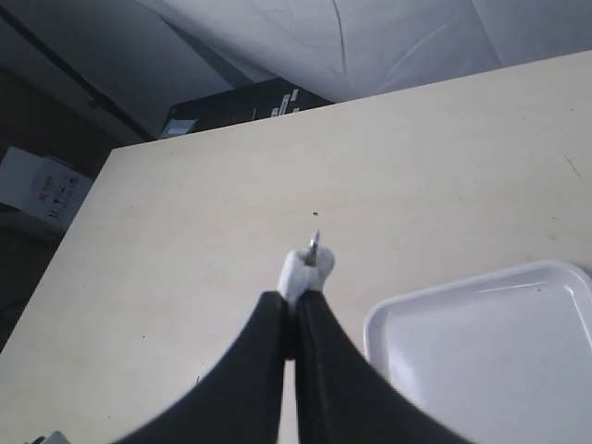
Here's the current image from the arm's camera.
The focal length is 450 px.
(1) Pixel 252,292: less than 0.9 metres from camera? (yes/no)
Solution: yes
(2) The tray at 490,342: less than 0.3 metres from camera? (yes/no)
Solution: no
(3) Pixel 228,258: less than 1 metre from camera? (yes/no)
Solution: yes
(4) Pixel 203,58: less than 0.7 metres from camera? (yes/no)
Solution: no
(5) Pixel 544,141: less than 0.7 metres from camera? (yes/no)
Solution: yes
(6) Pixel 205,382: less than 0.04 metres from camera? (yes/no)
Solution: no
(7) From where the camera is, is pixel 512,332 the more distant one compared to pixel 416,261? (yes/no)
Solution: no
